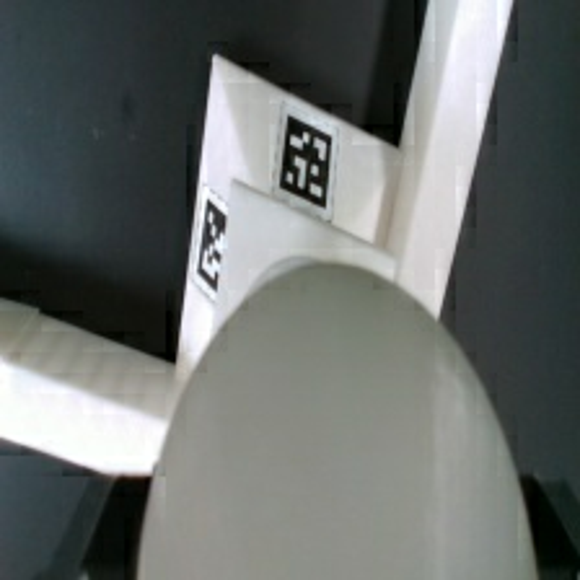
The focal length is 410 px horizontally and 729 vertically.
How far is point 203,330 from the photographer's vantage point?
0.609ft

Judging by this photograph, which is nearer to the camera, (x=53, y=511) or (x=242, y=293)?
(x=242, y=293)

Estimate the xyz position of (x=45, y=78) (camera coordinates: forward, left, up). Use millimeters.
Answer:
(173, 105, 49)

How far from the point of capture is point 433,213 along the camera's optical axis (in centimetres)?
16.3

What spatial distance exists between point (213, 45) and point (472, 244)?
133mm

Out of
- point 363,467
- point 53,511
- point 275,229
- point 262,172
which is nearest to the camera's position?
point 363,467

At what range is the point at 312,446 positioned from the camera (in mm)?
65

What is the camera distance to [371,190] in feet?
0.572

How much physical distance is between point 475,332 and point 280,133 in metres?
0.117

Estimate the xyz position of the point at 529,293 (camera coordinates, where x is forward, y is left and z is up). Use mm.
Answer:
(208, -119, -2)

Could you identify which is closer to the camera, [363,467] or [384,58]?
[363,467]

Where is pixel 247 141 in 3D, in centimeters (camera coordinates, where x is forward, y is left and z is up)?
(16.5, 1.9, 3.3)

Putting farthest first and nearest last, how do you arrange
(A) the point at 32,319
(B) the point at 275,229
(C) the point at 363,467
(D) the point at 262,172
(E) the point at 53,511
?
(E) the point at 53,511
(A) the point at 32,319
(D) the point at 262,172
(B) the point at 275,229
(C) the point at 363,467

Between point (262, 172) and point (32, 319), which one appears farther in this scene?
point (32, 319)

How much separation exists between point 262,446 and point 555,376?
0.210 metres

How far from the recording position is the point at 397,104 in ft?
0.608

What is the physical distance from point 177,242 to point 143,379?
0.038m

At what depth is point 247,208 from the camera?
0.125 meters

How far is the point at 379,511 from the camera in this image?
6.3cm

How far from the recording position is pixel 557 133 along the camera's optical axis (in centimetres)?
19.4

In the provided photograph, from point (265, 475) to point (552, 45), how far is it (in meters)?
0.189

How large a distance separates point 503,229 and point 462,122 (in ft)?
0.200

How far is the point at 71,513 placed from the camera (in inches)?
8.40
